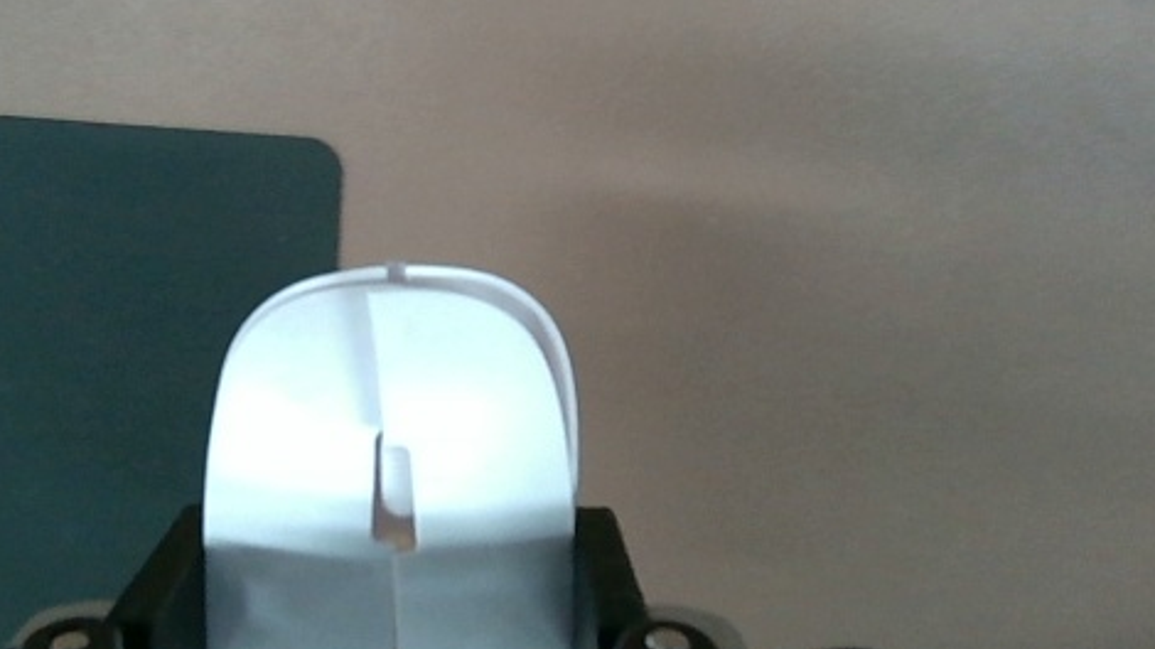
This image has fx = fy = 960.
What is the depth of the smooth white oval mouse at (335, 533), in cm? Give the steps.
True size ~ 5.6 cm
Endpoints: (205, 535), (571, 532)
Size in pixels = sqrt((571 - 205)**2 + (535 - 532)**2) = 366 px
Distance = focal length * true size / size in pixels = 960 * 5.6 / 366 = 14.7 cm
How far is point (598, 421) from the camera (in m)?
0.31
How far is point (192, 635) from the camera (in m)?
0.14
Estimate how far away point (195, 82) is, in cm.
29.7
